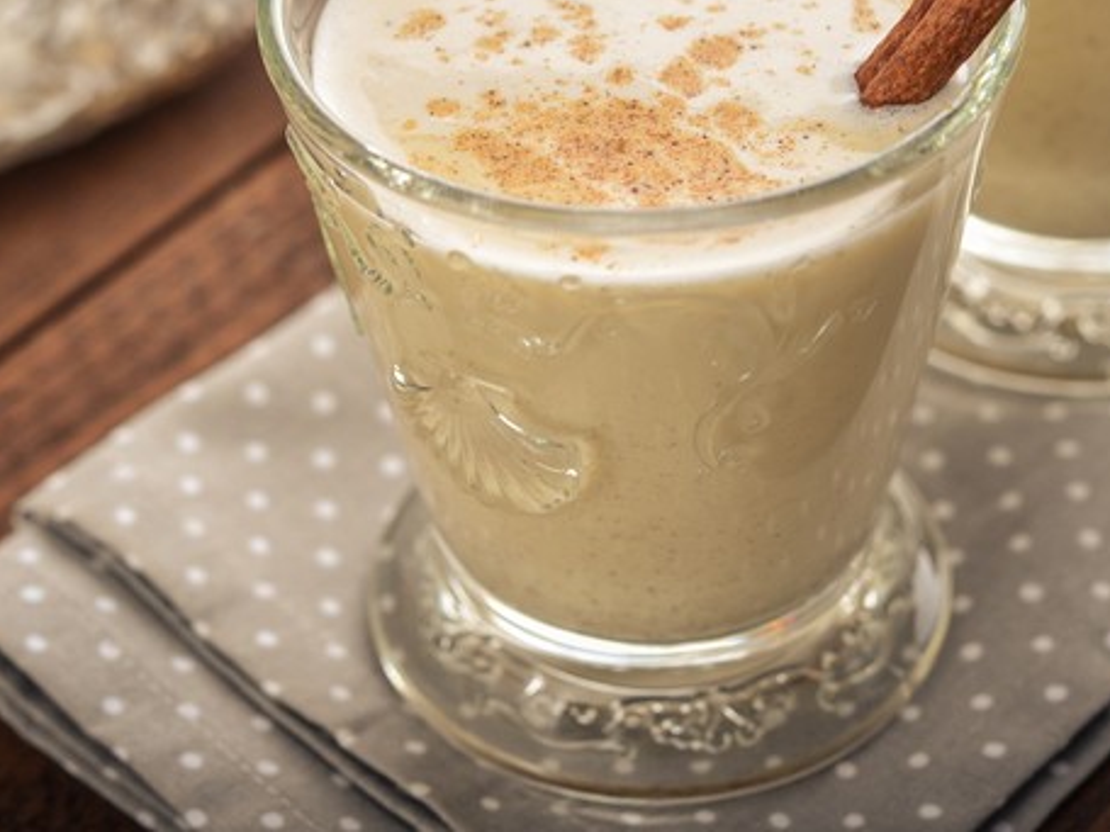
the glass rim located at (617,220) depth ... 38.0 centimeters
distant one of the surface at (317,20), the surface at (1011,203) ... the surface at (1011,203)
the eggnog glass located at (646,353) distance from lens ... 39.6 centimeters
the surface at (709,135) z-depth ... 40.4 centimeters
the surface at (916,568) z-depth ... 45.8 centimeters
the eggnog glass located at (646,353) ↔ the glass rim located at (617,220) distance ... 2.2 centimeters
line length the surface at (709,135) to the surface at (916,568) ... 8.2 centimeters
